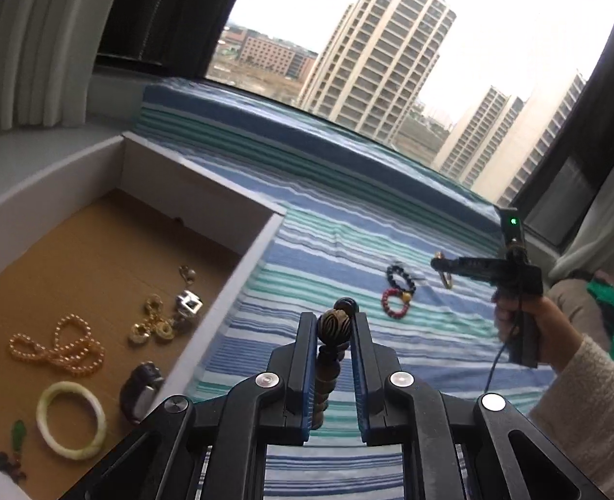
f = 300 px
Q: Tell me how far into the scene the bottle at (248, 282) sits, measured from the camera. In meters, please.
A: I can't answer that: there isn't a bottle in the photo.
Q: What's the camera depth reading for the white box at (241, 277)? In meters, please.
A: 0.294 m or so.
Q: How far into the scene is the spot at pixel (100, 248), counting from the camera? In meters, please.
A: Depth: 0.346 m.
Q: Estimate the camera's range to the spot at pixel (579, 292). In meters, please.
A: Close to 0.766 m.
